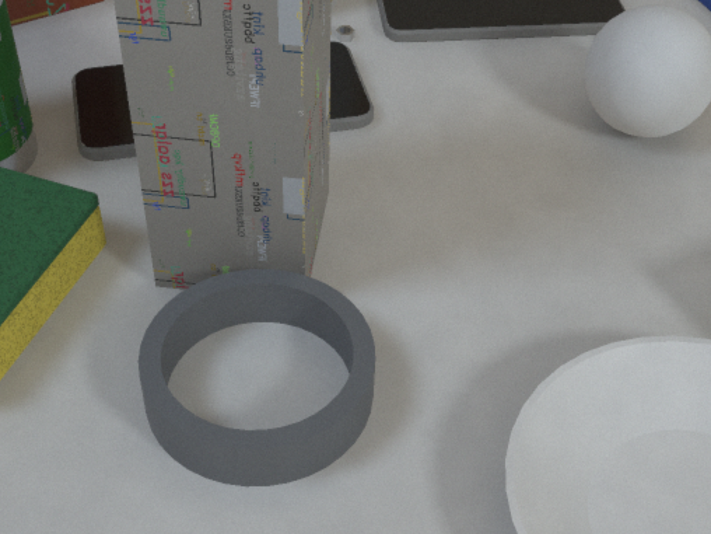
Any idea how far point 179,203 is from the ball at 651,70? 24 cm
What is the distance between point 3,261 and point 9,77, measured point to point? 10 cm
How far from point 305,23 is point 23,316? 17 cm
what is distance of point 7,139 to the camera 52 cm
